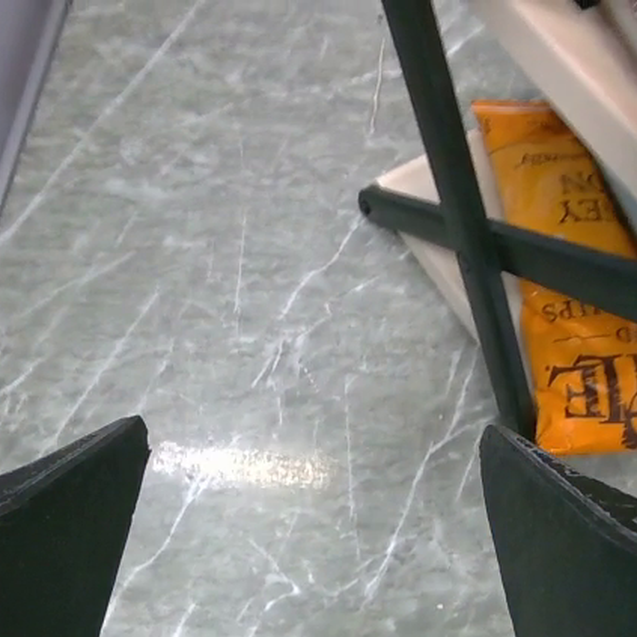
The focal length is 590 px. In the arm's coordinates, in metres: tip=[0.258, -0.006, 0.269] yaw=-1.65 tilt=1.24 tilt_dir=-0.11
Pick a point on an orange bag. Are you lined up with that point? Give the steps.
Orange bag: pixel (615, 383)
Going straight down, the gripper lands at: (303, 526)
Offset right in the picture ≈ 0.189 m
Offset up in the picture ≈ 0.081 m
Picture right, in the arm's axes = (cos(yaw), sin(yaw)) = (cos(-1.65), sin(-1.65)) = (-0.079, -0.997)
Picture up, in the arm's axes = (-sin(yaw), cos(yaw)) = (0.997, -0.079)
Move = offset right · picture right + offset up · picture up = 0.189 · (-0.079, -0.997) + 0.081 · (0.997, -0.079) = (0.066, -0.195) m
New position = tip + move = (0.258, -0.006) + (0.066, -0.195) = (0.324, -0.201) m
Length of the move = √(0.066² + (-0.195)²) = 0.206 m
Lined up (within 0.02 m)? 0.206 ≥ 0.02, so no
